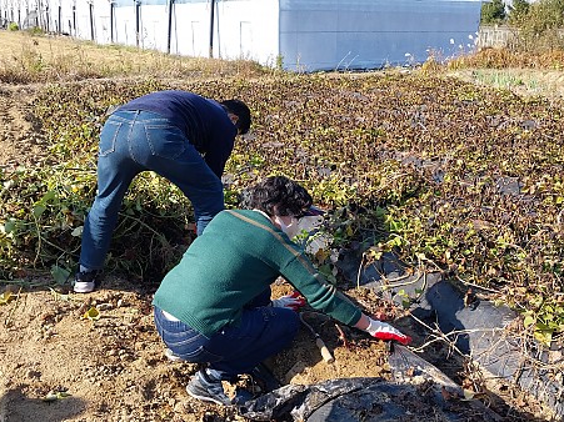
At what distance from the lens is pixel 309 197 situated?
2.55 meters

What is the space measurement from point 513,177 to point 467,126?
189 centimetres

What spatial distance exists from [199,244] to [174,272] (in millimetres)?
168

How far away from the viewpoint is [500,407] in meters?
2.47

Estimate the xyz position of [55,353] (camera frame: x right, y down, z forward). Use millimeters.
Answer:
(-1069, 676, 2824)

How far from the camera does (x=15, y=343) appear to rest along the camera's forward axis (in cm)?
295

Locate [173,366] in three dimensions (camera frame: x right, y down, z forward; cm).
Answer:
(-51, 73, 280)

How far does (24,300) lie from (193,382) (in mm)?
1294

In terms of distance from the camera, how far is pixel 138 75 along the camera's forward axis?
12.8 meters

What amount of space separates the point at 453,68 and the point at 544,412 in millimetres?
12425

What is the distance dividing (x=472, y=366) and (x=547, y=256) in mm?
813

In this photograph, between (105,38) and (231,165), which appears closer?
(231,165)

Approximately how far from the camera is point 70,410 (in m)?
2.47

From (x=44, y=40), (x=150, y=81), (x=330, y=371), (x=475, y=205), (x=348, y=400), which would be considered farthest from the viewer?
(x=44, y=40)

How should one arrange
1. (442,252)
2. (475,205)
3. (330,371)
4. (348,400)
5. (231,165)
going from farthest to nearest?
(231,165), (475,205), (442,252), (330,371), (348,400)

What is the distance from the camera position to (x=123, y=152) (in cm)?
309

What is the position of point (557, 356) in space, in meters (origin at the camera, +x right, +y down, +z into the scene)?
(1.18, 0.62, 2.51)

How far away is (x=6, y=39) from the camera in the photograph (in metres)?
29.6

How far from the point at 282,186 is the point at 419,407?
3.37 feet

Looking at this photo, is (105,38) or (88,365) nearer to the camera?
(88,365)

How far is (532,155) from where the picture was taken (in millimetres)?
5116

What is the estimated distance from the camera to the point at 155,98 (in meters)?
3.26

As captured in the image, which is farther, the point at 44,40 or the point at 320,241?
the point at 44,40
